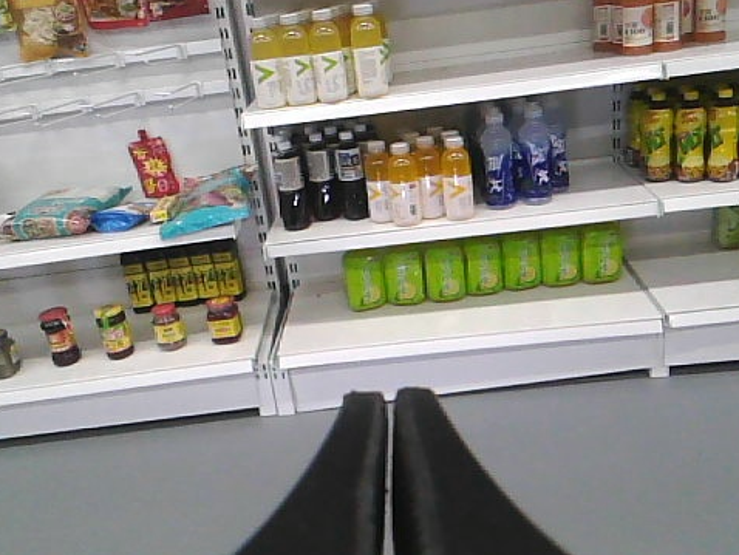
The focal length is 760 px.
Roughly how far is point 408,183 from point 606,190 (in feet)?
1.562

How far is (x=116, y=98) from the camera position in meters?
1.905

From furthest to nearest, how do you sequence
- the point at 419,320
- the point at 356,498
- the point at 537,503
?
the point at 419,320, the point at 537,503, the point at 356,498

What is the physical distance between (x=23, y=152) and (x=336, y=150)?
2.751ft

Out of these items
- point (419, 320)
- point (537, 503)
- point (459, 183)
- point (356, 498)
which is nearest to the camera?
point (356, 498)

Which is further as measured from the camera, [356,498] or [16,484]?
[16,484]

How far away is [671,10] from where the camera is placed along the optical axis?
63.46 inches

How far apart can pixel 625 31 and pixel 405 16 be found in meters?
0.495

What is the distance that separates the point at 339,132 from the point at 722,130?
0.862m

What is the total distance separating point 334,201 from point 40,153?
78.7cm

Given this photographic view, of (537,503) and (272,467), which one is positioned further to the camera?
(272,467)

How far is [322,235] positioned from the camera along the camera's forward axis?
5.854ft

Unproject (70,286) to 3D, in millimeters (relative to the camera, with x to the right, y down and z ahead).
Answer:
(-815, 25, 2109)

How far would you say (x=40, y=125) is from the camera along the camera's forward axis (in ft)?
6.408

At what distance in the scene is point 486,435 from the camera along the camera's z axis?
170.3cm

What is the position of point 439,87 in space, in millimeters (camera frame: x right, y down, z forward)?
(152, -414, 1649)

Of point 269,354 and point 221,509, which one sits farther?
point 269,354

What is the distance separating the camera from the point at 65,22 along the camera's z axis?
1.823m

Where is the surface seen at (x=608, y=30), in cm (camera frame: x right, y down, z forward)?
(53.7, -55.7, 170.3)

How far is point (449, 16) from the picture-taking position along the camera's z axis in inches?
69.79

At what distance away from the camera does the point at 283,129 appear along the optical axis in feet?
6.029

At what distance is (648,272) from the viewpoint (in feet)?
6.347

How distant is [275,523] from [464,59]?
1833mm
